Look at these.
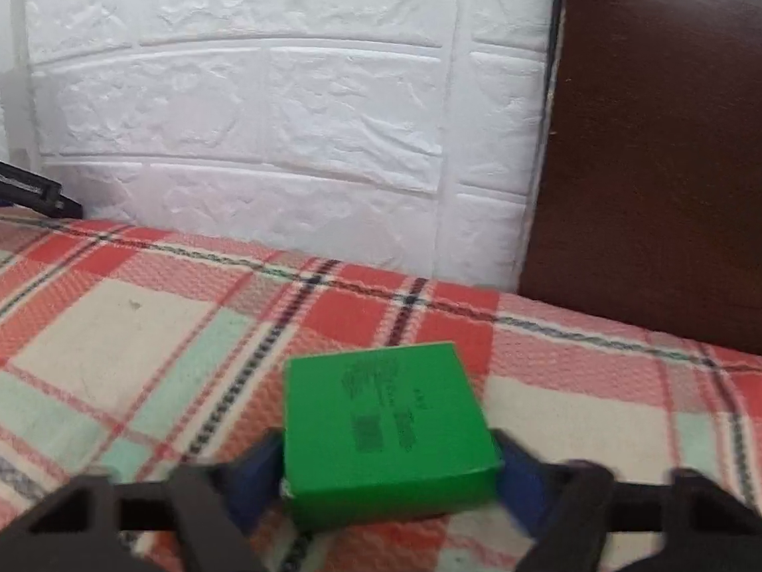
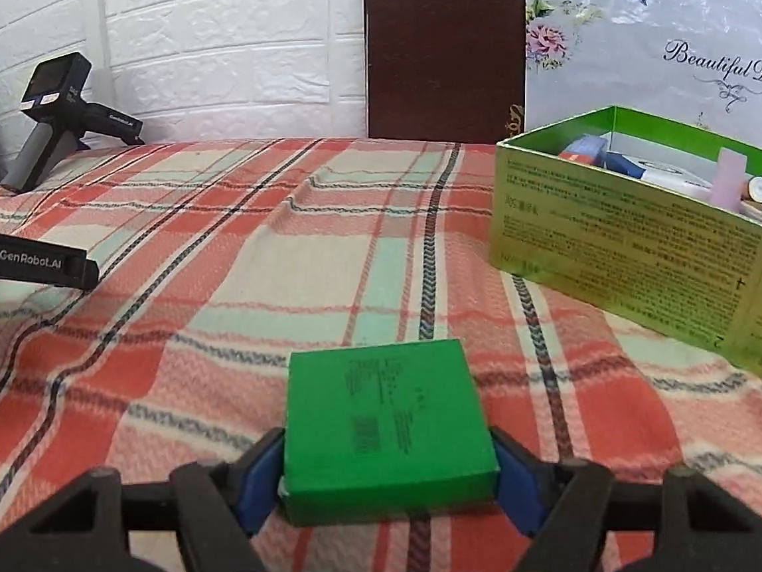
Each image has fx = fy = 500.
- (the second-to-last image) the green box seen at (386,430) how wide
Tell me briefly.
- 0.058 metres
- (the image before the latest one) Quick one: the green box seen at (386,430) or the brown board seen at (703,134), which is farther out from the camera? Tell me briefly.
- It's the brown board.
